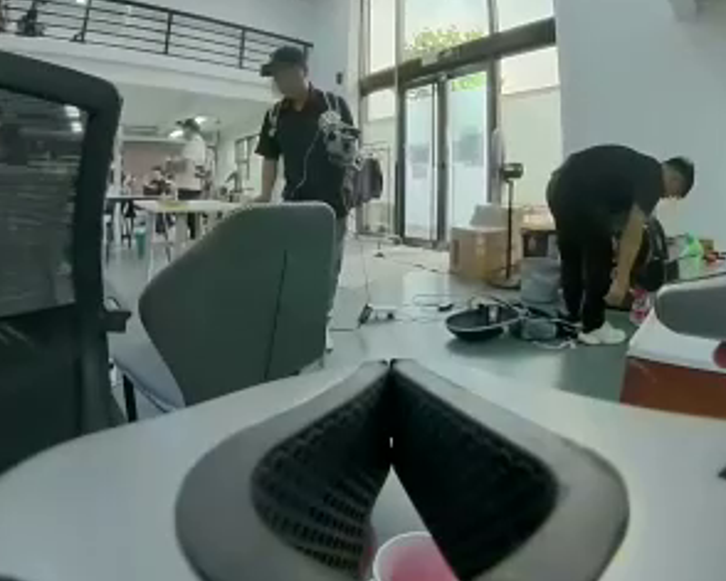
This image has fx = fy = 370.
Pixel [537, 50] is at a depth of 315.5 centimeters.
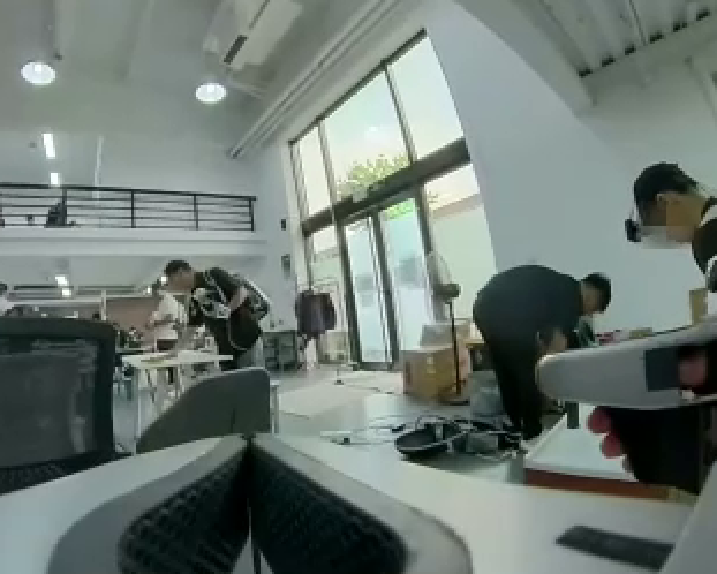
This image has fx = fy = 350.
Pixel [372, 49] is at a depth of 425.7 centimeters.
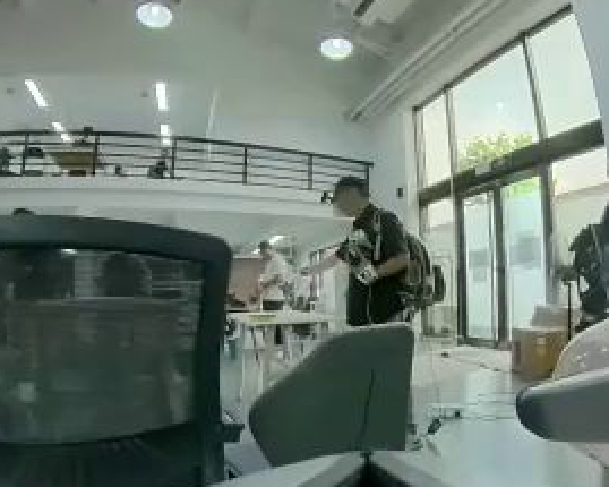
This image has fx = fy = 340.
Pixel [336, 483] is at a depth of 7.8 centimeters.
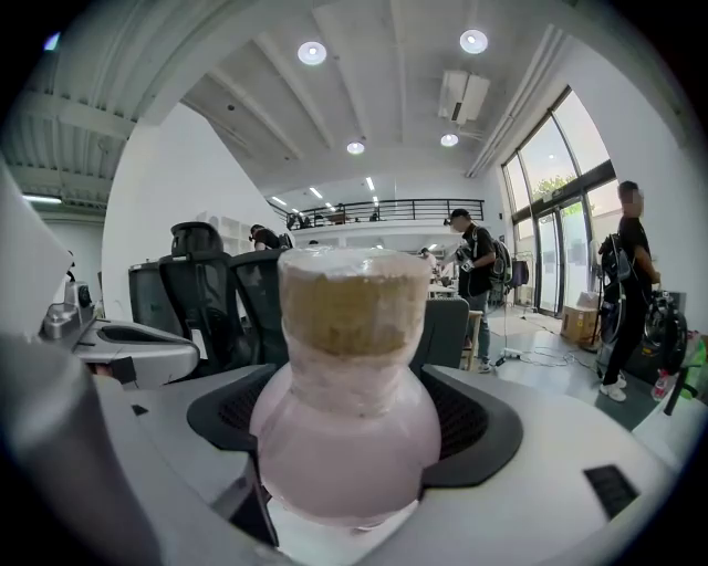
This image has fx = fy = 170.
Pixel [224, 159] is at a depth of 195.7 centimeters.
